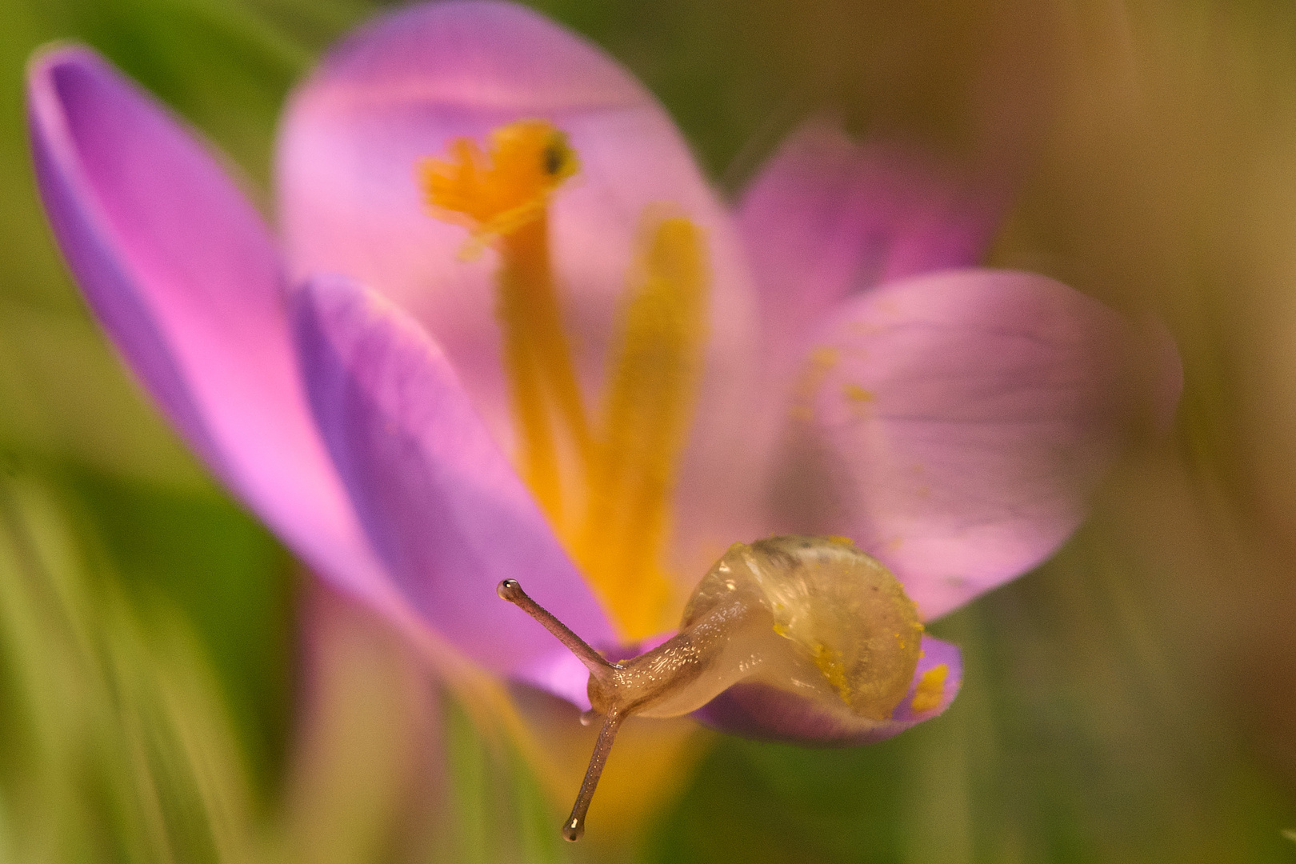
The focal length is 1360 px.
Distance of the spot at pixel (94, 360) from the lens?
6.7 centimeters
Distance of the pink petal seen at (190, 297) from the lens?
6.1 centimeters
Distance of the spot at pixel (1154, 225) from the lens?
6.7 centimeters
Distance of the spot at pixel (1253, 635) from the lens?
6.7 centimeters
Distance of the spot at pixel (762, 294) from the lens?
6.8 centimeters
